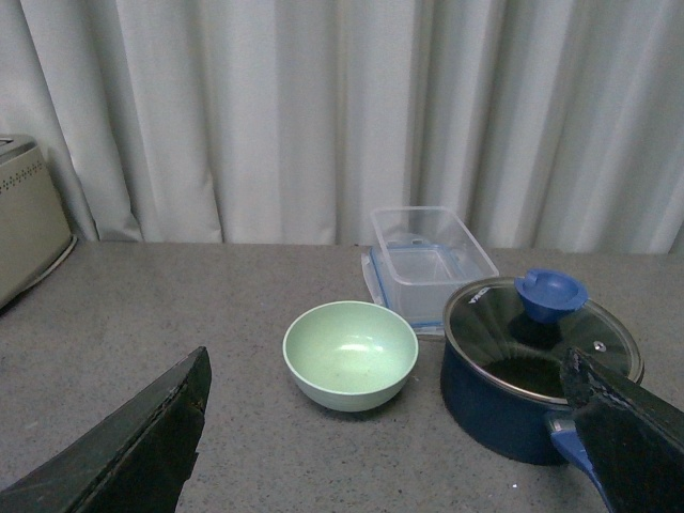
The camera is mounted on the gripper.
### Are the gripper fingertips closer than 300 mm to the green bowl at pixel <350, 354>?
no

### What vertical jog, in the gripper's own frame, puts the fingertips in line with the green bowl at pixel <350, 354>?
257 mm down

